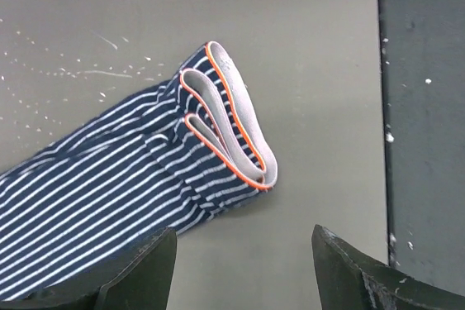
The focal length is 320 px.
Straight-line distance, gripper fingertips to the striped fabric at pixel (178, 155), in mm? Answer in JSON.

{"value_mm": 57}

